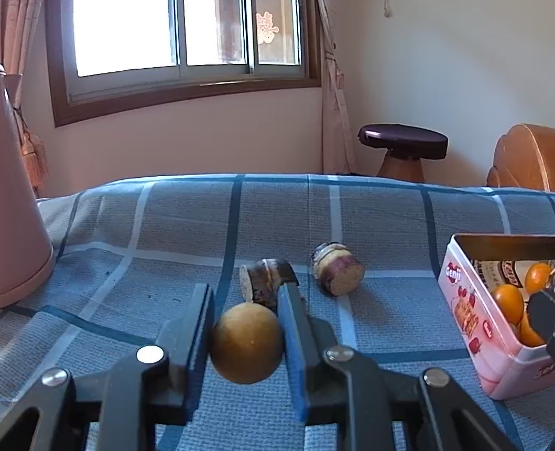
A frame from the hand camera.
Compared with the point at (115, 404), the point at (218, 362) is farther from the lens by 4 cm.
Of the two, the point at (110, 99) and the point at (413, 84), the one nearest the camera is the point at (110, 99).
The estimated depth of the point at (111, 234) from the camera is 32 cm.
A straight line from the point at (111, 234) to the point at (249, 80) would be 147 cm long.
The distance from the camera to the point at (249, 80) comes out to 157 cm.
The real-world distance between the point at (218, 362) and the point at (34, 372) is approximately 17 cm.
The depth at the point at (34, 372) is 16 cm.
